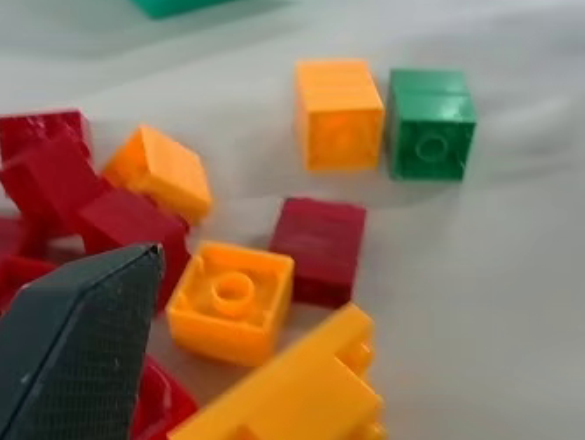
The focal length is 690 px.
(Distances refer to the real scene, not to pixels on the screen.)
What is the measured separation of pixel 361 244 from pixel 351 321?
0.203 ft

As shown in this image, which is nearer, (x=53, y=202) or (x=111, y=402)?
(x=111, y=402)

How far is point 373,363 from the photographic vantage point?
0.202m

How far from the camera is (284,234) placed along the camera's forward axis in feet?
0.769

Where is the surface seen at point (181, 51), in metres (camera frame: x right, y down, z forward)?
(-0.055, -0.084, 0.349)

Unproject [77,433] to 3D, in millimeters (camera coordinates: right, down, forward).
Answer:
(-22, 22, 73)

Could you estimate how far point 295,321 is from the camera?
0.716 feet

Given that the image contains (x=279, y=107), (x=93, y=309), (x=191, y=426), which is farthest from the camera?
(x=279, y=107)

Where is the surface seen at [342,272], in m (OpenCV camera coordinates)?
(0.016, 0.017, 0.220)

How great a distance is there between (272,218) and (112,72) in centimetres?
13.0

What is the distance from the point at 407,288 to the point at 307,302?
0.033m

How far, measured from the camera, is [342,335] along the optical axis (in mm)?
181

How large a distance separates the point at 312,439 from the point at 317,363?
0.069 ft

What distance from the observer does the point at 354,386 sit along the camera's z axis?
0.553 feet

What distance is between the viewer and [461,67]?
1.109 ft

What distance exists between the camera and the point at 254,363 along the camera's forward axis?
0.661ft

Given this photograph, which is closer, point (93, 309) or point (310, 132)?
point (93, 309)

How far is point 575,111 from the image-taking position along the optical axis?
12.13 inches

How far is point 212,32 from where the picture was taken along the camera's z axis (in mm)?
364

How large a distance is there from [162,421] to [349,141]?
136mm

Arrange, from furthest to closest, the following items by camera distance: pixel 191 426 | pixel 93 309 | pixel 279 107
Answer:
pixel 279 107 → pixel 191 426 → pixel 93 309

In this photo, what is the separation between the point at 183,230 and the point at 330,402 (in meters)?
0.081

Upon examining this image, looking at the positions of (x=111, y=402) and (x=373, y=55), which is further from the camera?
(x=373, y=55)
